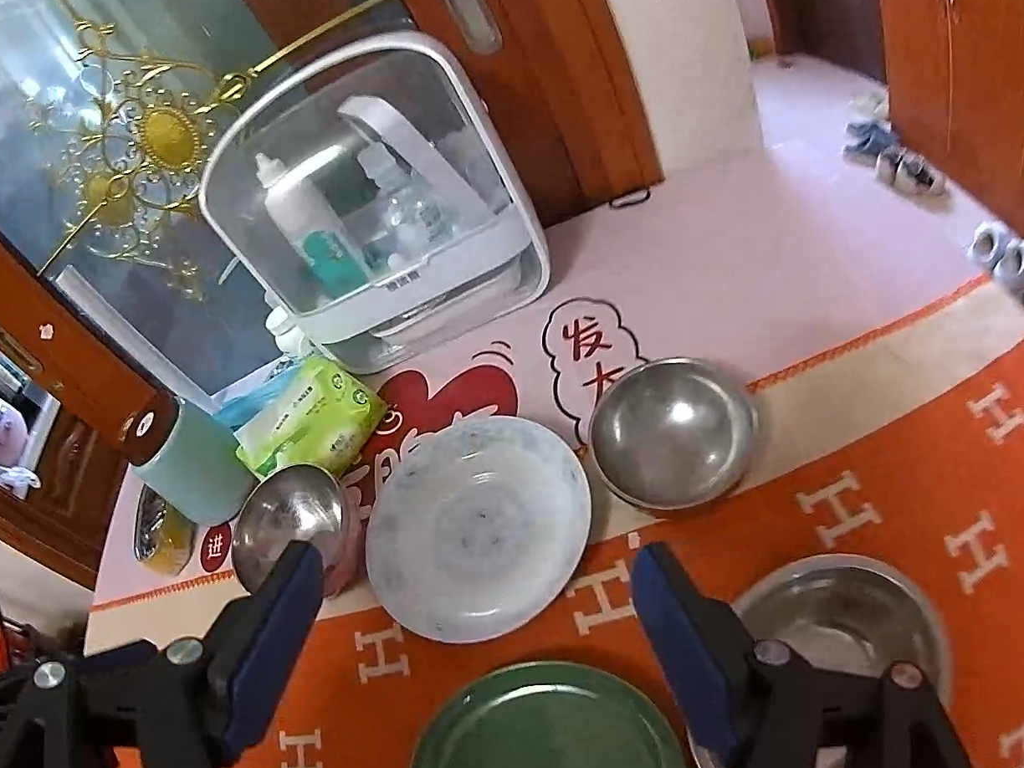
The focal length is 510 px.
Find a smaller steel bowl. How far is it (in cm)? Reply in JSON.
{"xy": [673, 429], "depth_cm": 33.0}
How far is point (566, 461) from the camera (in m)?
0.362
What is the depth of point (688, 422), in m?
0.325
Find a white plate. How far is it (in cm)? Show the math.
Position in the image: (477, 528)
Edge pixels: (400, 622), (557, 436)
Apparent size = √((557 - 400)² + (622 - 436)²) = 243 px
Actual size ≈ 17.7 cm
Depth = focal length × actual size / apparent size = 510 × 17.7 / 243 = 37.1 cm
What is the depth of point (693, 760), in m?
0.230
